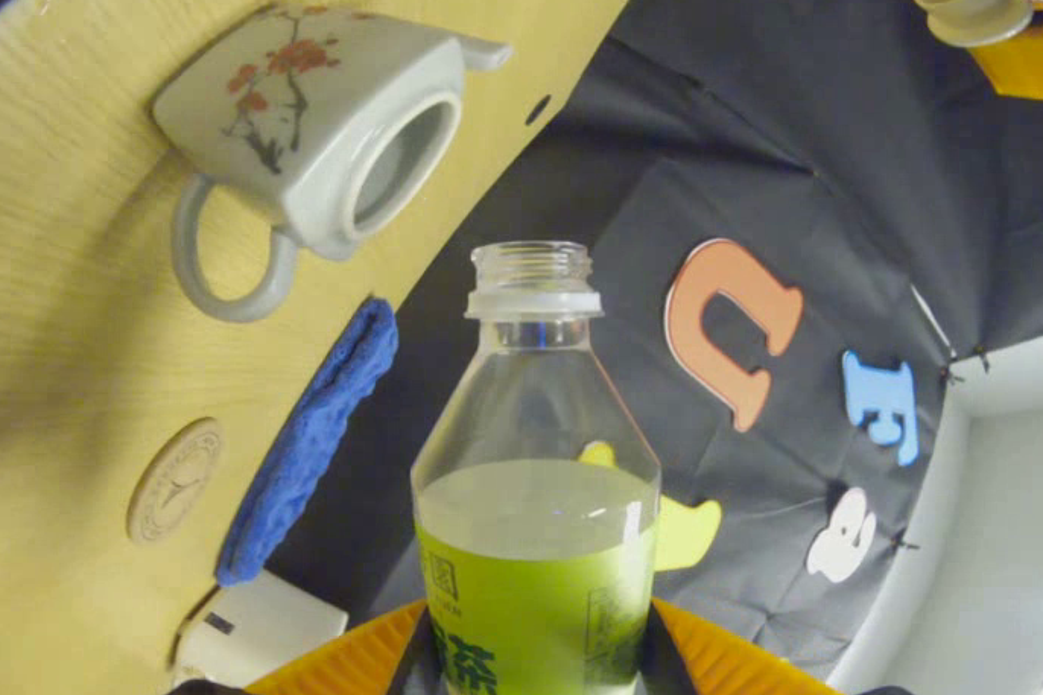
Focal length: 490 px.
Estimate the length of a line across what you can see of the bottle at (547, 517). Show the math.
Physical size ≈ 5.6 cm
Opposite edges: (415, 517), (654, 517)
Size in the image = 654 − 415 = 239 px
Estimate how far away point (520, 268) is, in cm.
11.6
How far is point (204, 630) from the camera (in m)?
0.34
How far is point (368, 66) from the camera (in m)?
0.06
